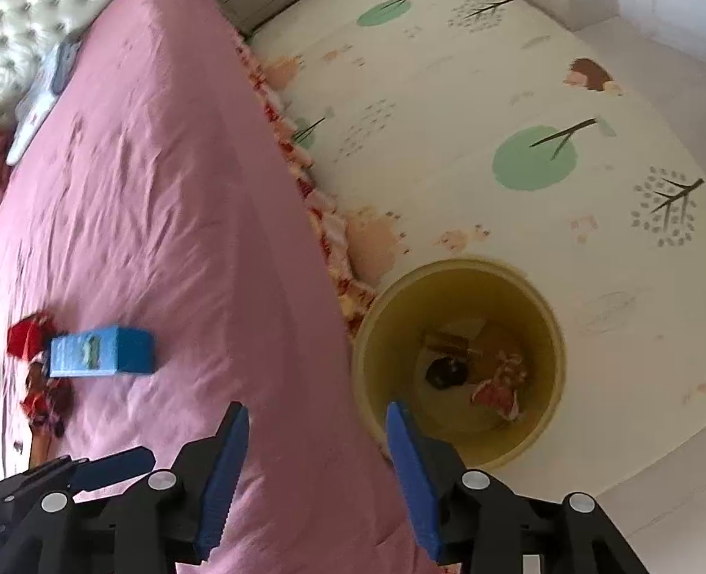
**depth of pixel (x=491, y=90)
Give it in cm. Number only.**
81.2

**What's the depth to pixel (x=211, y=281)? Give it in cm. Number only.**
33.9

**Give the range difference of pixel (x=427, y=243) relative to pixel (x=221, y=254). Give it in cm. Number only.**
44.3

